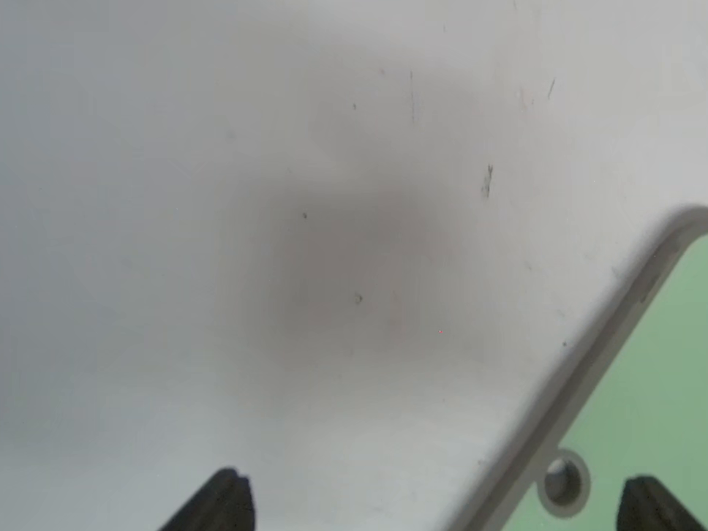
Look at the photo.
Q1. The point at [682, 1]: less than 5 inches from camera? Return a boolean.
A1. False

Q2. Estimate how far from the lens the point at [340, 372] is. Use inches. Tell me briefly.
A2. Maybe 6.2 inches.

Q3. depth of the point at [687, 86]
Use inches. Tell me briefly.
A3. I'd estimate 7.2 inches.

Q4. Looking at this photo, what's the depth of the point at [221, 144] in inches? Tell me briefly.
A4. I'd estimate 6.4 inches.

Q5. For this image, determine the depth of the point at [199, 442]. Use inches. Tell me briefly.
A5. Approximately 6.0 inches.

Q6. Guess how far the point at [354, 398] is from the lens. Use inches. Tell me briefly.
A6. 6.1 inches.

Q7. Depth to the point at [449, 99], please. Use inches. Tell me briefly.
A7. About 6.8 inches from the camera.

Q8. distance from the point at [199, 442] to the point at [687, 86] in inches? Tell me briefly.
A8. My estimate is 8.6 inches.

